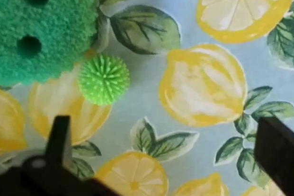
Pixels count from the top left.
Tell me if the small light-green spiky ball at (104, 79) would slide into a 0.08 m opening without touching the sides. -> Yes.
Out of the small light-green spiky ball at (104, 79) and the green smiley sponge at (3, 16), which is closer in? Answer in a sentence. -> Checking the small light-green spiky ball at (104, 79) against the green smiley sponge at (3, 16), the one with less depth is the green smiley sponge.
